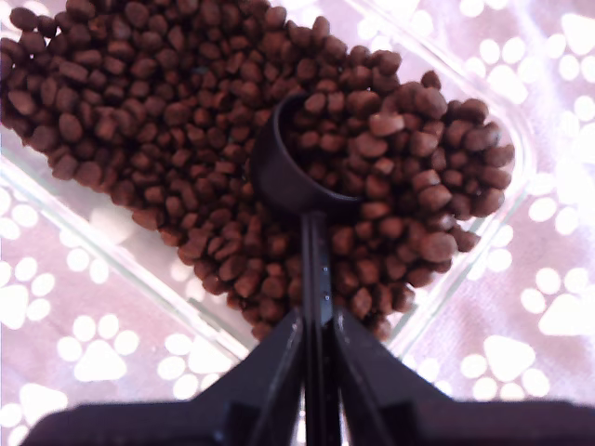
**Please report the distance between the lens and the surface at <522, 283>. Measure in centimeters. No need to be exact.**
19

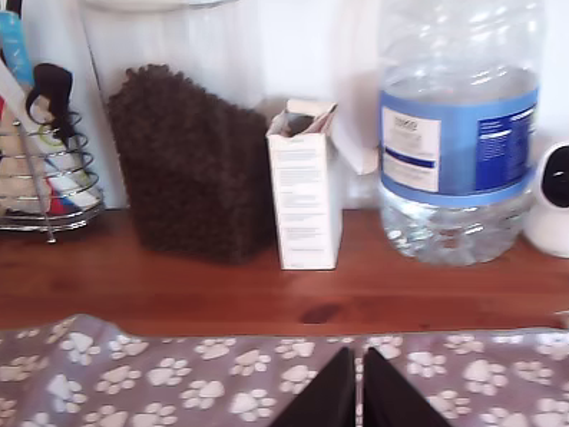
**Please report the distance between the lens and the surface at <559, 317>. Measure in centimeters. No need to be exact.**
54

